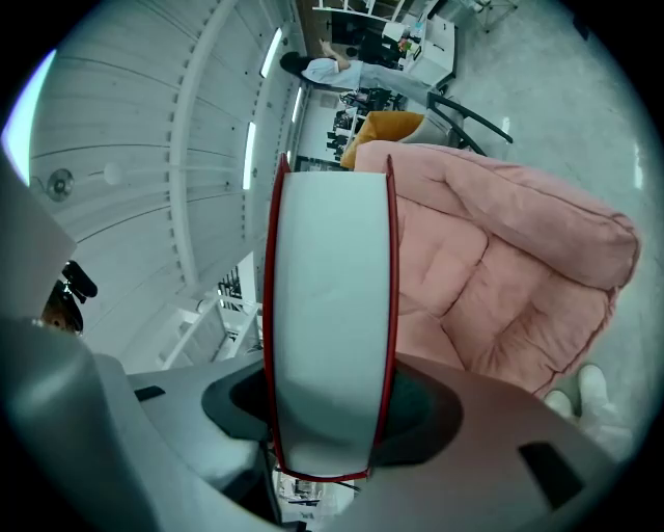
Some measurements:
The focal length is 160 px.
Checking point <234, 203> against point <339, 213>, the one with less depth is point <339, 213>.
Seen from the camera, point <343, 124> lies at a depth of 275cm.
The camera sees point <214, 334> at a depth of 128cm.
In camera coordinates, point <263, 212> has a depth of 436cm.
